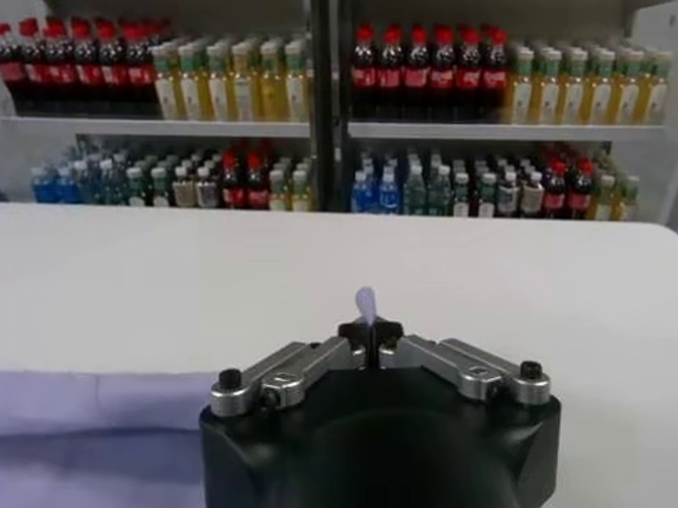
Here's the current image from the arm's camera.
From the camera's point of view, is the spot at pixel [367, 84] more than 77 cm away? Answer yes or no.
Yes
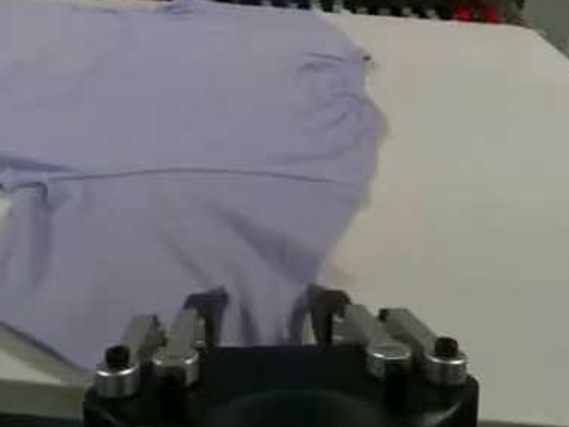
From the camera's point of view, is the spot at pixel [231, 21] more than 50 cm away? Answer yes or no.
Yes
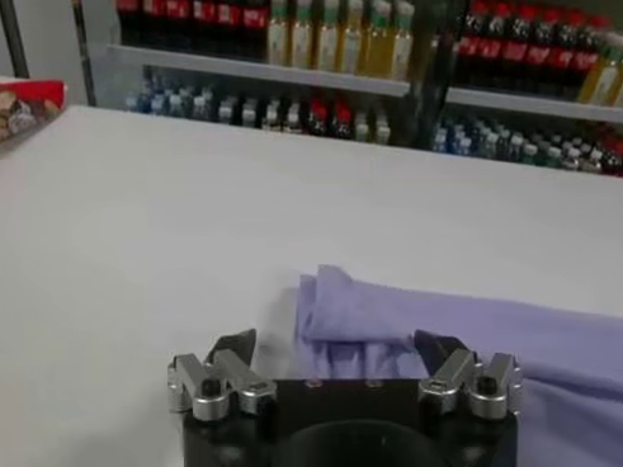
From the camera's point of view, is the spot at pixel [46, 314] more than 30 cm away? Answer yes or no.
No
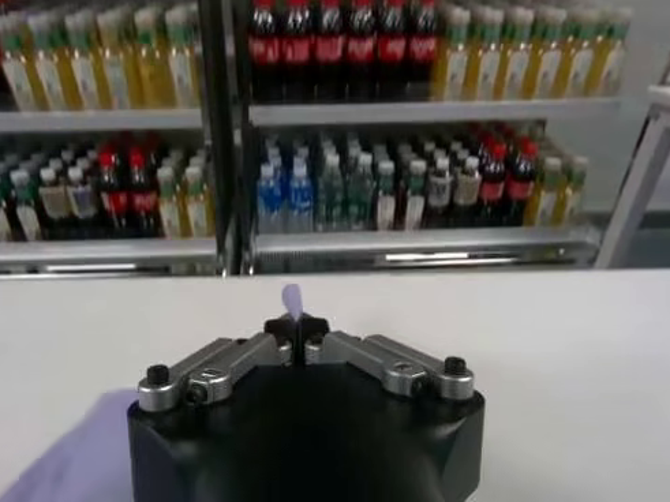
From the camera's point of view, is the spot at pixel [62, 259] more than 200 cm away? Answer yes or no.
No
